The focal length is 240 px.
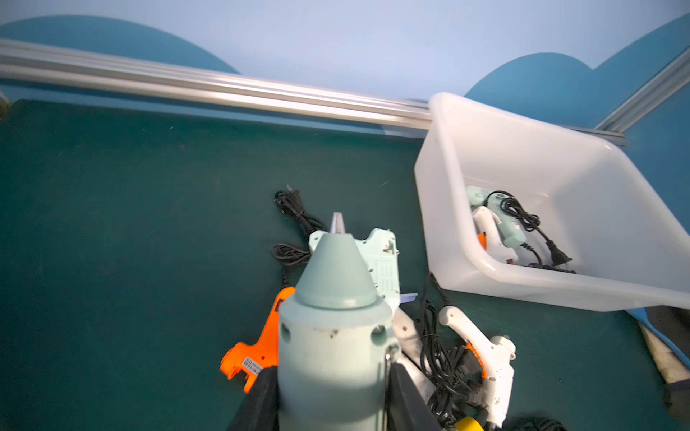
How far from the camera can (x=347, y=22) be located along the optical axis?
1.139 feet

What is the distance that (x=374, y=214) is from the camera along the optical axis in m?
0.387

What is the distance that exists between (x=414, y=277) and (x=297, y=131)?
306 millimetres

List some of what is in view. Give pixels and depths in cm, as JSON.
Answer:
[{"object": "pale green boxed gun", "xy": [505, 219], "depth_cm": 41.7}]

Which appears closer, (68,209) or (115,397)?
(115,397)

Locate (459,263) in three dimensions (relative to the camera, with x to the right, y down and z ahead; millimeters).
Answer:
(140, 40, 287)

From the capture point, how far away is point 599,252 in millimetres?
418

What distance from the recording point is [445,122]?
33.9 centimetres

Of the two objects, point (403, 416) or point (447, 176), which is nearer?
point (403, 416)

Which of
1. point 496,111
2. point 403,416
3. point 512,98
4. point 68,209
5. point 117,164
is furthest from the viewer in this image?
point 512,98

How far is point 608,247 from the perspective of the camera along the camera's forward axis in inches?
16.16

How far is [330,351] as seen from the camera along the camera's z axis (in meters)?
0.072

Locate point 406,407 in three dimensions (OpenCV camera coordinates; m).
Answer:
(0.019, 0.049, 0.070)

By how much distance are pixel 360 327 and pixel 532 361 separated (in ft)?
1.276

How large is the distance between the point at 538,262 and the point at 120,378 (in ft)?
1.878

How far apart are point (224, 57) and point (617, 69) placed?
676 millimetres

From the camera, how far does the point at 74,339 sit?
0.769 ft

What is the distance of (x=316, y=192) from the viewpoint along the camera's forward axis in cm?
38.2
